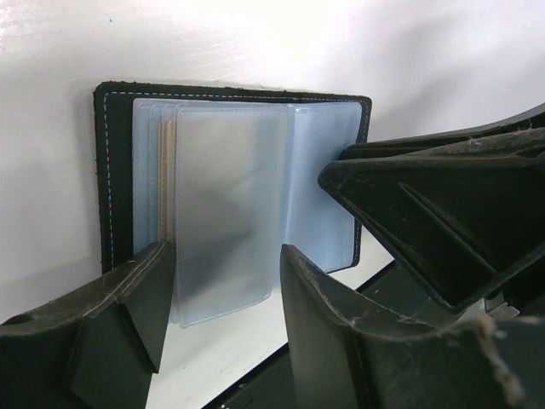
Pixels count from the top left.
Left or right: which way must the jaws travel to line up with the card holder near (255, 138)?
Right
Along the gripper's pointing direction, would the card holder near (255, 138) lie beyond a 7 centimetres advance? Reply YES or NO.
NO
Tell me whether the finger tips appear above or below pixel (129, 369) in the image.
Above
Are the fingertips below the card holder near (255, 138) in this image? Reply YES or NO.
YES
